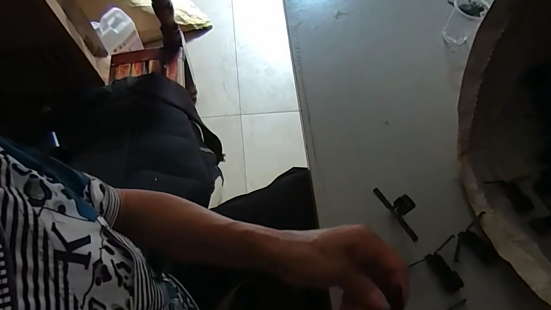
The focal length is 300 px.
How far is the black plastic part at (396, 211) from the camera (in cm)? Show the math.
Opposite edges: (375, 188), (417, 240)
Physical span ≈ 8.9 cm
Span in pixels = sqrt((417 - 375)^2 + (240 - 188)^2) = 67 px
Distance = focal length * physical span / span in pixels = 300 * 8.9 / 67 = 39.9 cm
